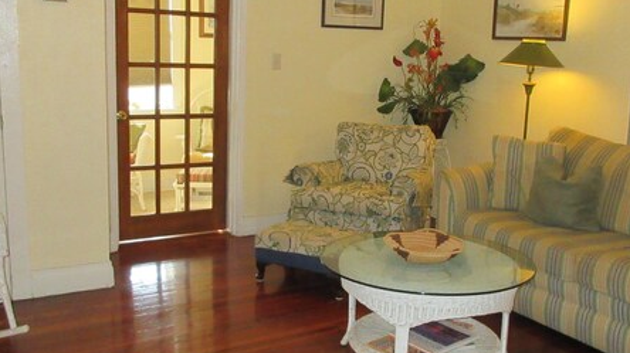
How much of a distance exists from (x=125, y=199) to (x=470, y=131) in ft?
8.62

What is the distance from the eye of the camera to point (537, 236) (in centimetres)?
348

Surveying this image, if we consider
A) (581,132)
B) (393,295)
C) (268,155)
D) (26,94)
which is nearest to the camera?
(393,295)

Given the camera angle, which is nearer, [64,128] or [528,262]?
[528,262]

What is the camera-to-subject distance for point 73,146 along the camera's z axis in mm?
3758

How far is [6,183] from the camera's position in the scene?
3640 mm

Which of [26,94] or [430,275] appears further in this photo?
[26,94]

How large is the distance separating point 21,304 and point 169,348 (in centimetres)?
100

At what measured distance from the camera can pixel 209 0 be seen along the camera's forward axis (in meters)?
4.80

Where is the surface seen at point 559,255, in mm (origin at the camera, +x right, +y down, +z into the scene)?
(1169, 379, 3296)

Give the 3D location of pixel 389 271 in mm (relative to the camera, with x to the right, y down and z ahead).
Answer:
(311, 396, 2898)

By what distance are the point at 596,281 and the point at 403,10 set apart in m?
3.01

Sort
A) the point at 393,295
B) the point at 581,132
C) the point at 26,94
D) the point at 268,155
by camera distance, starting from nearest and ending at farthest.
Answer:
the point at 393,295, the point at 26,94, the point at 581,132, the point at 268,155

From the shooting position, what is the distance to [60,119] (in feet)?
12.1

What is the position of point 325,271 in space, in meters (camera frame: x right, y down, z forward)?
(0.06, 0.53, 3.92)

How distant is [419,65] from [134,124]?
226 cm

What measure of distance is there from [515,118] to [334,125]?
1.36 meters

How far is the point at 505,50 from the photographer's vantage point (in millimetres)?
5022

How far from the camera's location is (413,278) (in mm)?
2807

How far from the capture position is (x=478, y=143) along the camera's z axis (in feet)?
17.5

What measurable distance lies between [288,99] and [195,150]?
0.77m

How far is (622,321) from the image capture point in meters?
3.05

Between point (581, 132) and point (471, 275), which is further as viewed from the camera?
point (581, 132)
